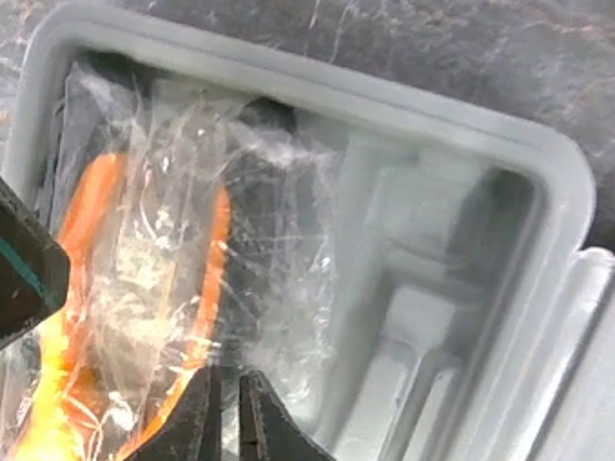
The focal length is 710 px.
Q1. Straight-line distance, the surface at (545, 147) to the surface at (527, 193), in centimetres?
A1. Just about 1.1 cm.

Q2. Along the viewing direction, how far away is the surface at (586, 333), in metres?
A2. 0.137 m or so.

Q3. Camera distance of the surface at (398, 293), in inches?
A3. Roughly 6.1 in from the viewpoint.

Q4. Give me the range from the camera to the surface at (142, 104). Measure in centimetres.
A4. Estimated at 15.2 cm.

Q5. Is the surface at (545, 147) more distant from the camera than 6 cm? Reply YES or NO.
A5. YES.

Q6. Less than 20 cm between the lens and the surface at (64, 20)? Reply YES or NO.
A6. YES.

